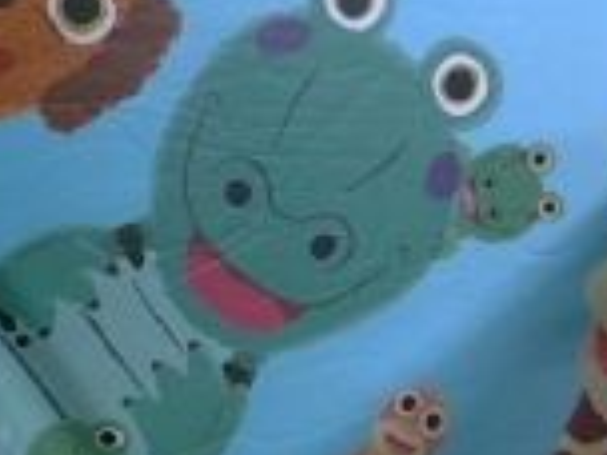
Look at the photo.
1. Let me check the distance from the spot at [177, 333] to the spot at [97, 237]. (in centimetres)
1.1 centimetres
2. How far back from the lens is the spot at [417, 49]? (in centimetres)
8.0 centimetres
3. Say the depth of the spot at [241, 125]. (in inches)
2.9 inches
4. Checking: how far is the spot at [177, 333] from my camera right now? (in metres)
0.075 metres
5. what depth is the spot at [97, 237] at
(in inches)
2.8 inches
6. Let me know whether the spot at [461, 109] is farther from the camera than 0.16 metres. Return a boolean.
false
